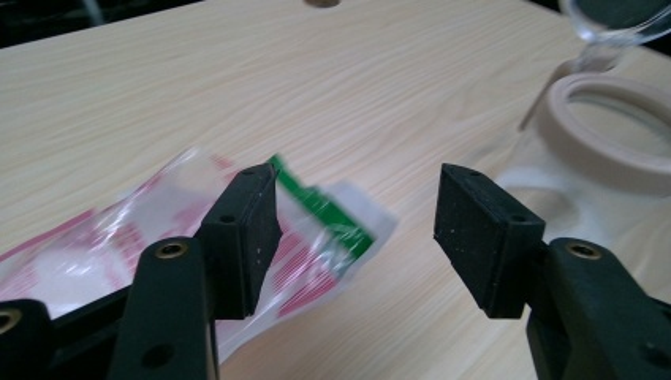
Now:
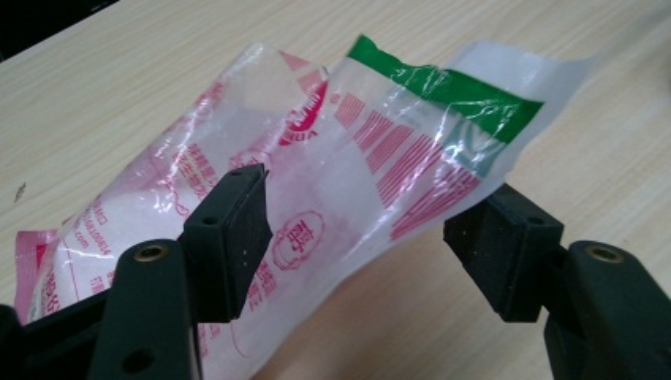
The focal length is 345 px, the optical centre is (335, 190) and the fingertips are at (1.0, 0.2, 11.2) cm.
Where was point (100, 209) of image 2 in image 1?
[33, 271]
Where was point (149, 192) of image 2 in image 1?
[83, 259]
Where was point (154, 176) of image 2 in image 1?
[89, 246]
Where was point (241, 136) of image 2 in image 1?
[171, 220]
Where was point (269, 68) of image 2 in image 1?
[200, 168]
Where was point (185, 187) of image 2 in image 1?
[117, 257]
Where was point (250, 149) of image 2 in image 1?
[178, 231]
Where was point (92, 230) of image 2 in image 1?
[22, 291]
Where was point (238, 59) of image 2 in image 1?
[175, 159]
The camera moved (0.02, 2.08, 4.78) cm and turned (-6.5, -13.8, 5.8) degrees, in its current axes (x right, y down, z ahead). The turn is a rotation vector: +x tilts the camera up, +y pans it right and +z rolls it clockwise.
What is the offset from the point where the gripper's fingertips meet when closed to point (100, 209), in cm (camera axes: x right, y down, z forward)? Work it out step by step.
In image 1: (33, 271)
Lens distortion: small
With the camera's turn undone = (33, 271) rotated by (6.5, 13.8, -5.8) degrees = (166, 243)
Disparity in x = 166 − 100 = 66 px
Pixels from centre = 166 − 335 = -169 px
Depth = (focal length × move right − pixels from centre × move ahead) / disparity = (345 × 0.02 − (-169) × 4.78) / 66 = (6.9 − (-807.82)) / 66 = 814.72 / 66 = 12.3 cm
Right of the camera = (x − centre x) × depth / focal length = (100 − 335) × 12.3 / 345 = -8.4 cm
Down from the camera = (y − centre y) × depth / focal length = (209 − 190) × 12.3 / 345 = 0.7 cm
Offset = (right, down, depth) − fingertips = (-8.4, 0.7, 12.3) − (1.0, 0.2, 11.2) = (-9.4, 0.5, 1.1) cm
Between the fingers? no
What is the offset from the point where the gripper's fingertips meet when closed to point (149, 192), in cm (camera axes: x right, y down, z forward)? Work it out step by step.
In image 1: (83, 259)
Lens distortion: small
With the camera's turn undone = (83, 259) rotated by (6.5, 13.8, -5.8) degrees = (201, 231)
Disparity in x = 201 − 149 = 52 px
Pixels from centre = 201 − 335 = -134 px
Depth = (focal length × move right − pixels from centre × move ahead) / disparity = (345 × 0.02 − (-134) × 4.78) / 52 = (6.9 − (-640.52)) / 52 = 647.42 / 52 = 12.5 cm
Right of the camera = (x − centre x) × depth / focal length = (149 − 335) × 12.5 / 345 = -6.7 cm
Down from the camera = (y − centre y) × depth / focal length = (192 − 190) × 12.5 / 345 = 0.1 cm
Offset = (right, down, depth) − fingertips = (-6.7, 0.1, 12.5) − (1.0, 0.2, 11.2) = (-7.7, -0.1, 1.3) cm
Between the fingers? no
